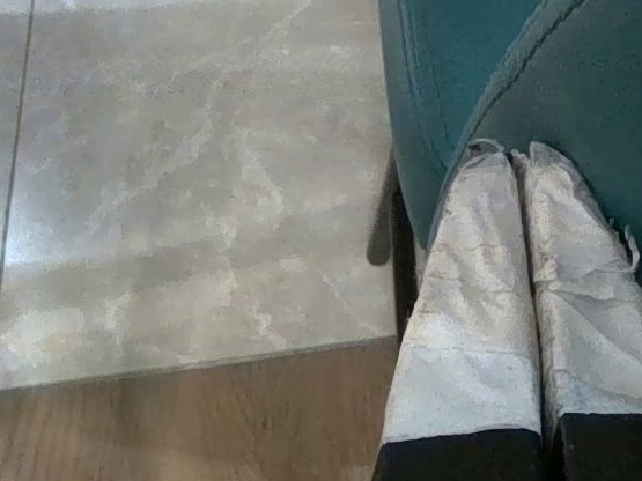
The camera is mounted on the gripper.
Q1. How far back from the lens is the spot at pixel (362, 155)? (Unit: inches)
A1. 38.4 inches

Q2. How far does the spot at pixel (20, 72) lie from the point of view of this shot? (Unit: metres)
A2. 1.043 metres

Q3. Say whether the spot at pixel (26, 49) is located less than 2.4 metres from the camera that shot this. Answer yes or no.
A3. yes

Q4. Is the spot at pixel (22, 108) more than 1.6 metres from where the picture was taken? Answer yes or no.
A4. no

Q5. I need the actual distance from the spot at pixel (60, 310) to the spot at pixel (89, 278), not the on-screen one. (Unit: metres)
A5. 0.046 metres

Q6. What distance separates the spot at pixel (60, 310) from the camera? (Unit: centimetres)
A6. 88.0 centimetres

